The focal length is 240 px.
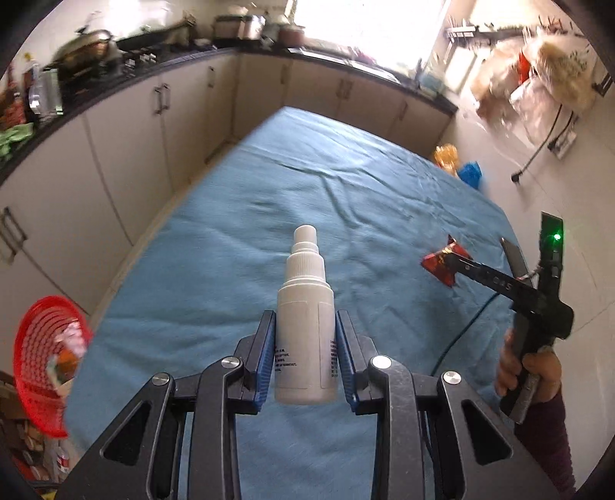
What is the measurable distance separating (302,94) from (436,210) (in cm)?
129.2

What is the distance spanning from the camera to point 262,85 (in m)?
1.23

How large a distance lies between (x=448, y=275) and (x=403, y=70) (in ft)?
6.33

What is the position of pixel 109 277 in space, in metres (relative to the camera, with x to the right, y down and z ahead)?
(-0.847, 0.094, 0.757)

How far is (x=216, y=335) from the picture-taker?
0.594ft

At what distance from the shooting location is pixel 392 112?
120.5 cm

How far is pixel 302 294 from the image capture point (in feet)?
0.36

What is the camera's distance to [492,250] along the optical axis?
0.37m

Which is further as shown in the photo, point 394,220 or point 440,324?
point 394,220

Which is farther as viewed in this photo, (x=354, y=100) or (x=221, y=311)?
(x=354, y=100)

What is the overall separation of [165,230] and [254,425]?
210 millimetres

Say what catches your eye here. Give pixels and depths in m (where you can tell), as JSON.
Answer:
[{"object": "upright white bottle", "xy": [306, 327], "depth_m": 0.102}, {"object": "blue cloth", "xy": [346, 200], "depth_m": 0.329}, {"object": "dark sleeve", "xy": [546, 435]}, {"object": "red basket", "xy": [46, 365]}, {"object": "blue-clothed bench", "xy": [238, 239], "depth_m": 0.244}]

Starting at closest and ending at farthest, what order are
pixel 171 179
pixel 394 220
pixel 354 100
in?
pixel 394 220, pixel 171 179, pixel 354 100

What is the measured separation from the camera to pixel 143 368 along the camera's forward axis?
5.72 inches

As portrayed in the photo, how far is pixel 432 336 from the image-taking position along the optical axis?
0.23 metres

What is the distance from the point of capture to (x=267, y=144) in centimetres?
37.5

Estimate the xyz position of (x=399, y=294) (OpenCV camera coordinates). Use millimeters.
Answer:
(108, 44, 255)

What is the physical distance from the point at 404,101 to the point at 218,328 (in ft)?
5.05
